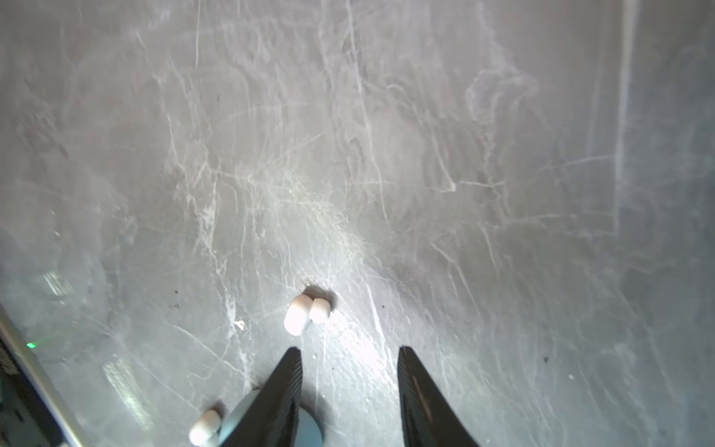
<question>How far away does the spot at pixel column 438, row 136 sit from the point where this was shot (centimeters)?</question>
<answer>Around 12.5 centimeters.</answer>
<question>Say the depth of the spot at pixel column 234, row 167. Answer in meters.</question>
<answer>Around 0.157 meters.</answer>
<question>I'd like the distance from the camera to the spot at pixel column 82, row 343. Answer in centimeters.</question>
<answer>Around 21.0 centimeters.</answer>
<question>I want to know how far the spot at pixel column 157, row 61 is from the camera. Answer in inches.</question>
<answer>Around 6.5 inches.</answer>
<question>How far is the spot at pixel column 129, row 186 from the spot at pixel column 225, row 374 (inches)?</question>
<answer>Around 5.6 inches.</answer>
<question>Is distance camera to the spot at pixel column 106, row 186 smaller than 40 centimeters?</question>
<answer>Yes.</answer>
